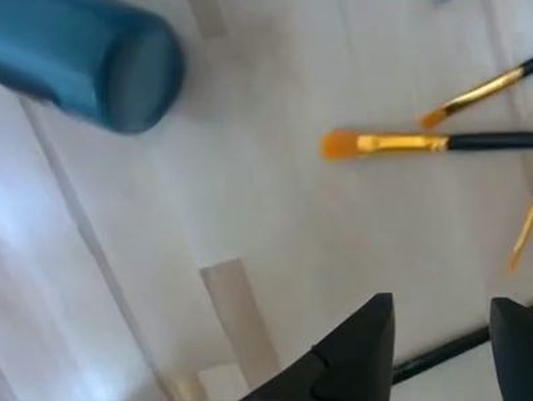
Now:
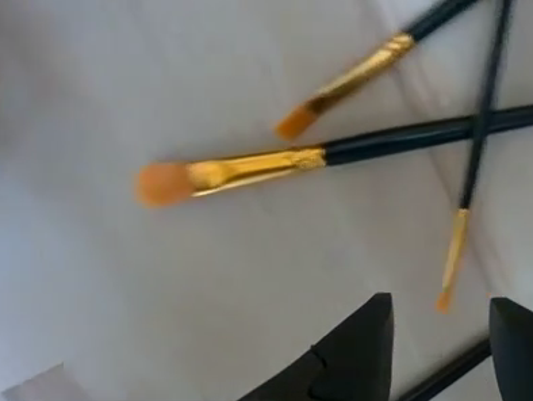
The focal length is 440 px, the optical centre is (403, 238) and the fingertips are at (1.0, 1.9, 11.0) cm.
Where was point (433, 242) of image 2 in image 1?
[512, 218]
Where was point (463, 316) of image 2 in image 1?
[525, 278]
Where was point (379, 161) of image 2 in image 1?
[484, 155]
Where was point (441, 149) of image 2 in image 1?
[530, 154]
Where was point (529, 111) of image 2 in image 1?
out of view
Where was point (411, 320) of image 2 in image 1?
[484, 275]
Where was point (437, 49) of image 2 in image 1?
out of view
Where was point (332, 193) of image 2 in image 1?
[447, 171]
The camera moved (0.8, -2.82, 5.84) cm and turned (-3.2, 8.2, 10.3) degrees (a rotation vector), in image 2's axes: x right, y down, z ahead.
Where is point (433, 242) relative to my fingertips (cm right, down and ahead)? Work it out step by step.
In image 1: (512, 218)
Lens distortion: small
Corrected for the turn = (512, 218) rotated by (3.2, -8.2, -10.3) degrees = (440, 181)
Shift in y = 181 - 242 = -61 px
Pixels from centre = 181 - 238 = -57 px
Depth = (focal length · move down - pixels from centre · move ahead) / shift = (440 · (-2.82) - (-57) · 5.84) / (-61) = (-1240.8 - (-332.88)) / (-61) = -907.92 / (-61) = 14.9 cm
Right of the camera = (x - centre x) · depth / focal length = (433 - 403) · 14.9 / 440 = 1.0 cm
Down from the camera = (y - centre y) · depth / focal length = (242 - 238) · 14.9 / 440 = 0.1 cm
From the fingertips = (right, down, depth) - fingertips = (1.0, 0.1, 14.9) - (1.0, 1.9, 11.0) = (0.0, -1.8, 3.9) cm
Would closing now pinch that exact spot? no
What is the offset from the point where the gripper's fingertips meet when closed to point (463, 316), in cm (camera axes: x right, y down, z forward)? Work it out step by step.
In image 1: (525, 278)
Lens distortion: small
Corrected for the turn = (525, 278) rotated by (3.2, -8.2, -10.3) degrees = (462, 236)
Shift in y = 236 - 316 = -80 px
Pixels from centre = 236 - 238 = -2 px
Depth = (focal length · move down - pixels from centre · move ahead) / shift = (440 · (-2.82) - (-2) · 5.84) / (-80) = (-1240.8 - (-11.68)) / (-80) = -1229.12 / (-80) = 15.4 cm
Right of the camera = (x - centre x) · depth / focal length = (463 - 403) · 15.4 / 440 = 2.1 cm
Down from the camera = (y - centre y) · depth / focal length = (316 - 238) · 15.4 / 440 = 2.7 cm
From the fingertips = (right, down, depth) - fingertips = (2.1, 2.7, 15.4) - (1.0, 1.9, 11.0) = (1.1, 0.8, 4.4) cm
Would closing now pinch that exact spot? no
